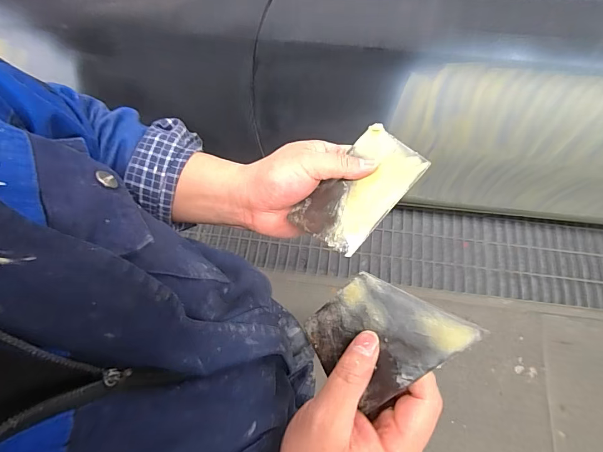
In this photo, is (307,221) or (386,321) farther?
(307,221)

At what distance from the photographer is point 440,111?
77.2 cm

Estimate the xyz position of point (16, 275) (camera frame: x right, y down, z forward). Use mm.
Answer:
(-117, 20, 154)

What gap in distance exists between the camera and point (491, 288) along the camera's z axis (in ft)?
4.521

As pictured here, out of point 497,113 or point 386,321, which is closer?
point 386,321

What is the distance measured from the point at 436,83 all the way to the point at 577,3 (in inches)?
9.29

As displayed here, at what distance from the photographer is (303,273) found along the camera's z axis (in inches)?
56.77

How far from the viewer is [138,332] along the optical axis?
0.613 feet

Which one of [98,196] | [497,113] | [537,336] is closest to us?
[98,196]

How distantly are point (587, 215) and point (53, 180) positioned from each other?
1296 mm

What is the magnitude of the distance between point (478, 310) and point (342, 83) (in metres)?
1.008

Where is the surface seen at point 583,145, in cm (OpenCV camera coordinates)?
(59.9, -17.2, 79.5)

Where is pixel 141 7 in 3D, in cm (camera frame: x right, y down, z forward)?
(-30.8, -41.9, 71.8)

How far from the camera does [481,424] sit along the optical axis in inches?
48.31

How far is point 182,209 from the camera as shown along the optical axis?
356 mm

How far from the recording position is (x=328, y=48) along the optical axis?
2.287 feet

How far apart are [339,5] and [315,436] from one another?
689 mm

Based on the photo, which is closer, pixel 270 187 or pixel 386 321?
pixel 386 321

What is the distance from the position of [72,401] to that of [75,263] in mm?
59

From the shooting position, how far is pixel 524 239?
147.2cm

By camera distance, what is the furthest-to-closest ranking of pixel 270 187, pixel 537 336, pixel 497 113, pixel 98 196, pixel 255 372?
pixel 537 336
pixel 497 113
pixel 270 187
pixel 255 372
pixel 98 196

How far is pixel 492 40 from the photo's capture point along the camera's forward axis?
2.135 ft

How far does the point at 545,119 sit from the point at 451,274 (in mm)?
751
